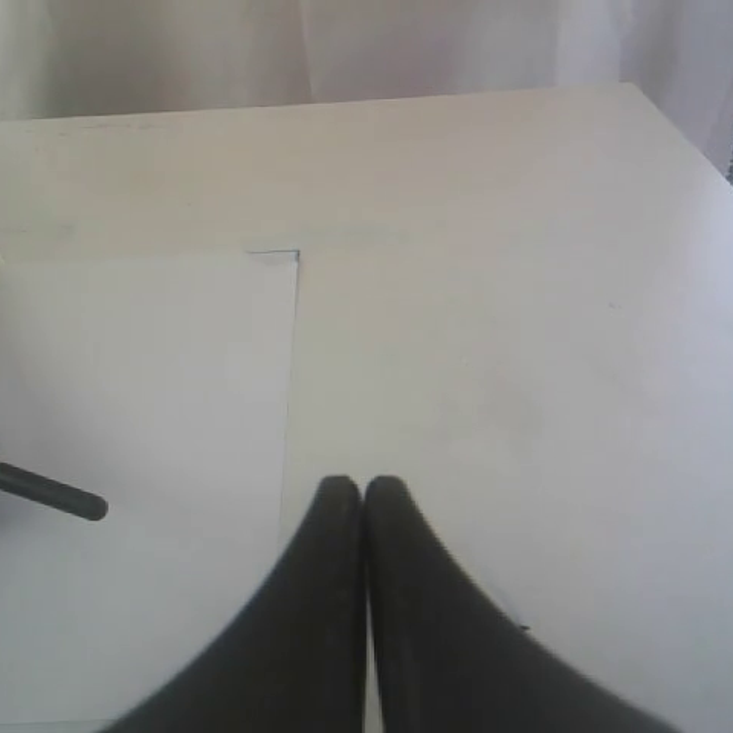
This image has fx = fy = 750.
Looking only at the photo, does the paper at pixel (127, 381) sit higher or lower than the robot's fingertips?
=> Higher.
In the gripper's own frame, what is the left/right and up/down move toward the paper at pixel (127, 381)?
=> 11.4cm to the left, 8.7cm down.
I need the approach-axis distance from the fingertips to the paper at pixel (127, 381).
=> ~26.2cm.
